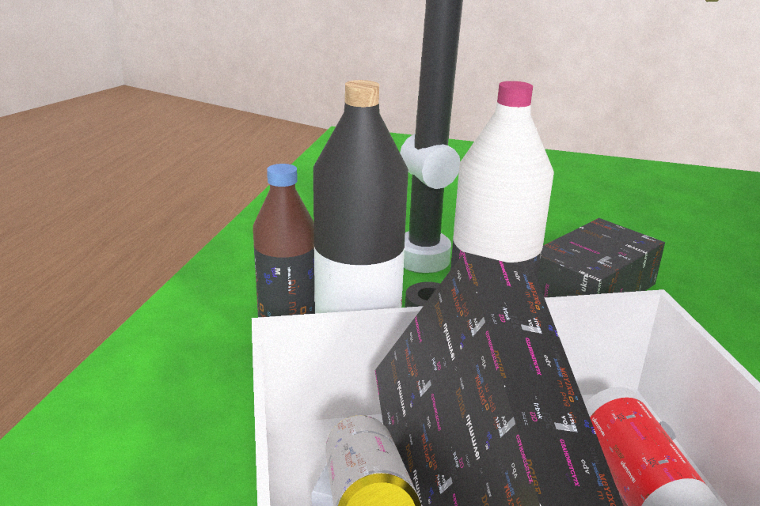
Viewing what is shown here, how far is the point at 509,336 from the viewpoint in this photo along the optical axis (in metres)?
0.486

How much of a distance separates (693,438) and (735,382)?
3.48 inches

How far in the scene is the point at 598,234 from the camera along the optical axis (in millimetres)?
943

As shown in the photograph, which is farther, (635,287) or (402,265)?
(635,287)

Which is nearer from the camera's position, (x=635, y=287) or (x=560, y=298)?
(x=560, y=298)

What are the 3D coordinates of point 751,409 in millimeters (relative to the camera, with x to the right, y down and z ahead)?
(299, 126, 576)

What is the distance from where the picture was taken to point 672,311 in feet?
2.228

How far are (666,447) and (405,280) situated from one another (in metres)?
0.432

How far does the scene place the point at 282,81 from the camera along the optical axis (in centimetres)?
389.2

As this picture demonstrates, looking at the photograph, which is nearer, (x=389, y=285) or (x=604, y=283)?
(x=389, y=285)

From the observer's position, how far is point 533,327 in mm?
504

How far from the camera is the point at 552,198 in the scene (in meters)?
1.210

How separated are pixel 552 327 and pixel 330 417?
0.273 metres

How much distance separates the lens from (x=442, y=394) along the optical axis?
515 mm

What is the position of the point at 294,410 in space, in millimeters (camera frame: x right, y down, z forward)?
(-82, 151, 685)

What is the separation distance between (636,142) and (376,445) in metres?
2.854

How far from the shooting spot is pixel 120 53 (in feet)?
14.600
